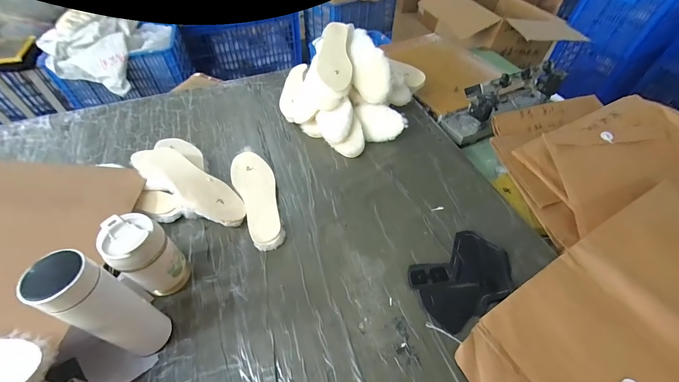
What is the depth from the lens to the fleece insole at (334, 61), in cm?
79.7
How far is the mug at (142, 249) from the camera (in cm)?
51.2
